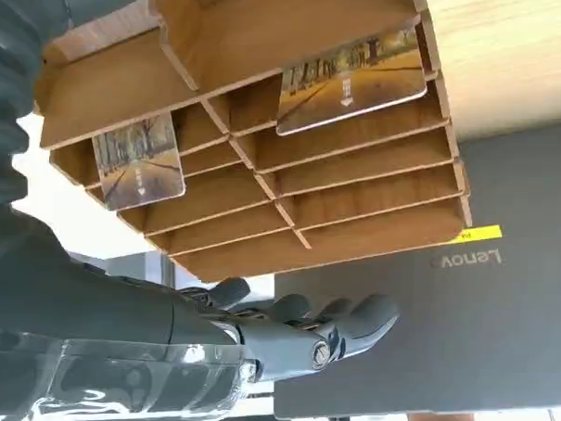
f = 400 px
In this image, the depth of the card at [350, 81] is roughly 14.2 cm.
The point at [281, 61] lies at roughly 16.4 cm from the camera.
Along the camera's viewing axis, the point at [472, 163] is 38.4 cm out.
The card at [350, 81] and the point at [530, 159] are 30.8 cm apart.
The point at [239, 72] has a depth from the camera of 17.2 cm.
The point at [302, 44] lies at roughly 16.2 cm from the camera.
The point at [185, 10] sits 18.2 cm from the camera.
